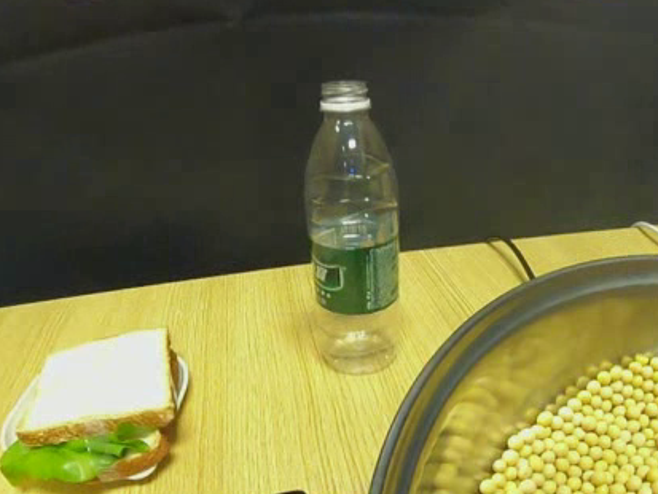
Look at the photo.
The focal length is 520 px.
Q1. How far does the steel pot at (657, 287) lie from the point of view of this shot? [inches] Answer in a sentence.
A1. The estimated depth of the steel pot at (657, 287) from the camera is 7.3 in.

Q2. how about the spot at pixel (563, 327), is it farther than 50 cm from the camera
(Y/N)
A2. N

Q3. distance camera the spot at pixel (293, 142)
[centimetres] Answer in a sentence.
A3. Looking through the camera, the spot at pixel (293, 142) is about 57.7 cm away.

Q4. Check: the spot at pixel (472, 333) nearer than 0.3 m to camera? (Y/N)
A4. Y

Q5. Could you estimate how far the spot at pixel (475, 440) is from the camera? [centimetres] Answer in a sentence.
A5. The spot at pixel (475, 440) appears at a camera distance of 17.2 cm.

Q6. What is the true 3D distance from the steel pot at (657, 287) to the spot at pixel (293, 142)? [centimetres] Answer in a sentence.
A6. The real-world distance between the steel pot at (657, 287) and the spot at pixel (293, 142) is approximately 45.7 cm.

